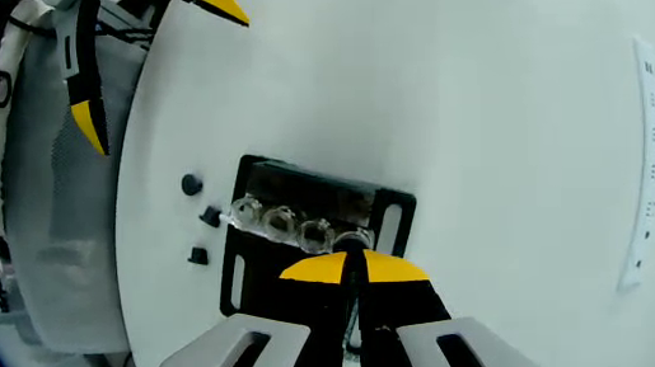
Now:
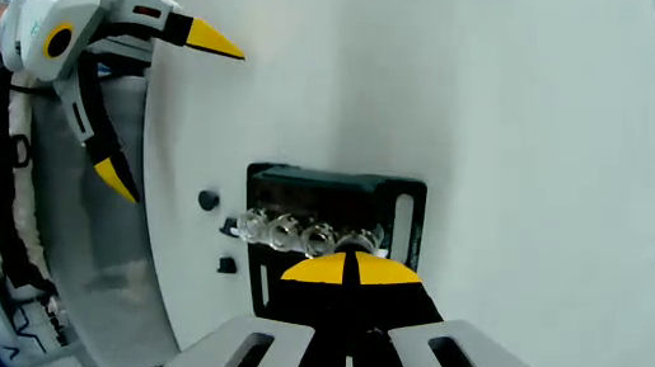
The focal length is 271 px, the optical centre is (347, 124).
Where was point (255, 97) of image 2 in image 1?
[260, 90]
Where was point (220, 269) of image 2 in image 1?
[191, 259]
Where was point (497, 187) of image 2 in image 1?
[479, 207]
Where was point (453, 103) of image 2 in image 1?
[449, 127]
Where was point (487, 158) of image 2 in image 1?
[473, 180]
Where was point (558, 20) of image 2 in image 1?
[550, 69]
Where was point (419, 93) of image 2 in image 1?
[419, 113]
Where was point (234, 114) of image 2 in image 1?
[235, 104]
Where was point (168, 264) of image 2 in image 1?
[131, 247]
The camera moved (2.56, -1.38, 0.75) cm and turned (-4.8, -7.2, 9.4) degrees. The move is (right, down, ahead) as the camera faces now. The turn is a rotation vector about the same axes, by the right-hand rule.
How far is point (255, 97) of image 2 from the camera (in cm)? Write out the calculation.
Same point in image 1: (260, 90)
Lens distortion: small
Without the rotation = (260, 90) rotated by (4.8, 7.2, -9.4) degrees = (289, 80)
Parallax in x = 289 - 255 = 34 px
Pixels from centre = 289 - 347 = -58 px
Depth = (focal length · move right - pixels from centre · move ahead) / parallax = (271 · 2.56 - (-58) · 0.75) / 34 = (693.76 - (-43.5)) / 34 = 737.26 / 34 = 21.7 cm
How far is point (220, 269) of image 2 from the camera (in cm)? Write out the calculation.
Same point in image 1: (191, 259)
Lens distortion: too large to triangulate
Estimated depth ≈ 20.3 cm
